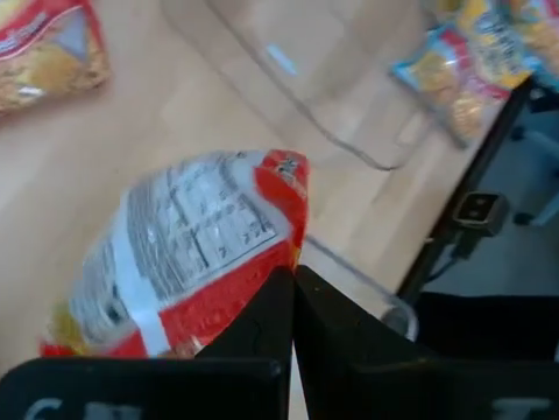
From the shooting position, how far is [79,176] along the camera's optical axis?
12.04 inches

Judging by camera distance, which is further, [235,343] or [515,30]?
[515,30]

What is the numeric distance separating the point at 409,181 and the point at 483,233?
0.334 feet

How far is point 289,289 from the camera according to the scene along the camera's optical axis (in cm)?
8.7

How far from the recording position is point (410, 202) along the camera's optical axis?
0.464m

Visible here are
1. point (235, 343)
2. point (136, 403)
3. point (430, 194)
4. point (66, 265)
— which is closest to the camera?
point (136, 403)

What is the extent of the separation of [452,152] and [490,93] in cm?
7.8

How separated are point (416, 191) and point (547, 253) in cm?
184.5

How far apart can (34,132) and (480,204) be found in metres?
0.469

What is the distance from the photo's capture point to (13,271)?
0.286 m

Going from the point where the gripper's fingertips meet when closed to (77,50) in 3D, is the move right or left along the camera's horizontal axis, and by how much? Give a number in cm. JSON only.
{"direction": "left", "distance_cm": 15.0}

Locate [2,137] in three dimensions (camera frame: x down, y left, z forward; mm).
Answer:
(-57, 218, 281)

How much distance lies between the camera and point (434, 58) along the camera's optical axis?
424 mm

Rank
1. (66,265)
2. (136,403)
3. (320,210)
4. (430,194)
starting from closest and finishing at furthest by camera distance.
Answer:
(136,403) → (66,265) → (320,210) → (430,194)

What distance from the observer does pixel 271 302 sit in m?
0.079

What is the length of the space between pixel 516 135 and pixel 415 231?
1.602 metres

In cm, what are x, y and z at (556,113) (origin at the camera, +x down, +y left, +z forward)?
(-44.3, -127.4, 182.5)

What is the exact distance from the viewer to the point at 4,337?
0.285 meters

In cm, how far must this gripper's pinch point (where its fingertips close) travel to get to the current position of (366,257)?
34.4

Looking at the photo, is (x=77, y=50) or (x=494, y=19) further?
(x=494, y=19)

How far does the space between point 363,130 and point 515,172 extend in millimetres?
1640

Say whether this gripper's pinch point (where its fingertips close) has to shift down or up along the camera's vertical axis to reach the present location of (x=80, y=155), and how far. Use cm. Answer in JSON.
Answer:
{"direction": "up", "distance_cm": 6.6}

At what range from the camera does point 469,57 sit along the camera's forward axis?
16.58 inches

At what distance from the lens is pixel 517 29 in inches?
18.37

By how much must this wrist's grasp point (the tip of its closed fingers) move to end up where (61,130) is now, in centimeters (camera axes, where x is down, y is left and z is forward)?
(-8.6, 18.3, 18.9)

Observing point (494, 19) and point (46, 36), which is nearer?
point (46, 36)

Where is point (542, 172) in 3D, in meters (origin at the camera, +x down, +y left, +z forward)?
(-0.176, -1.226, 1.842)
